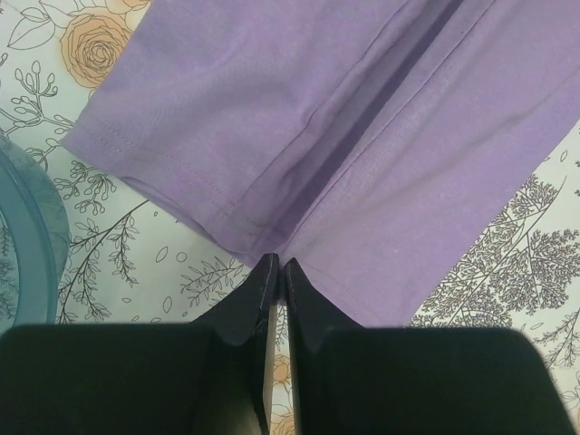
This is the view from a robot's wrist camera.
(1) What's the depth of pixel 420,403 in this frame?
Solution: 0.029 metres
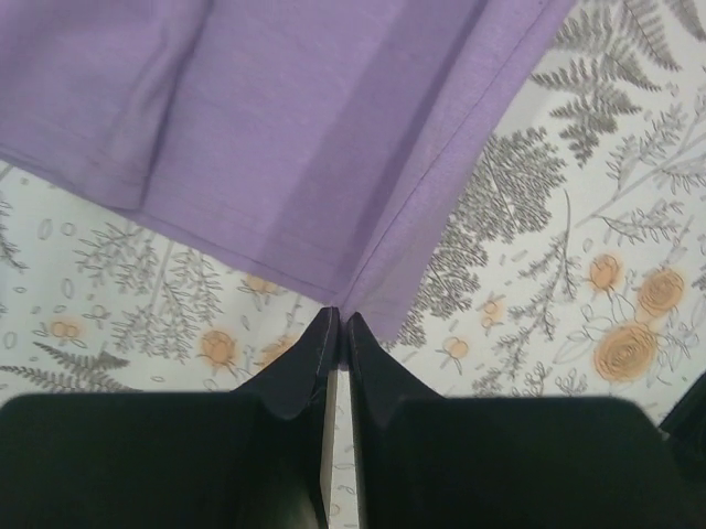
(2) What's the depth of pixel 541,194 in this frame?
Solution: 0.228 metres
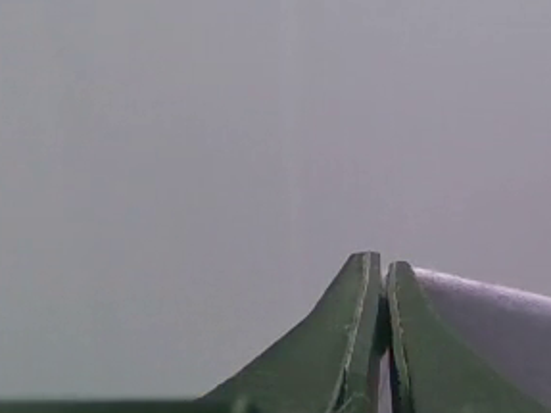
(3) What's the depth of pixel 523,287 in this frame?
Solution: 0.751 metres
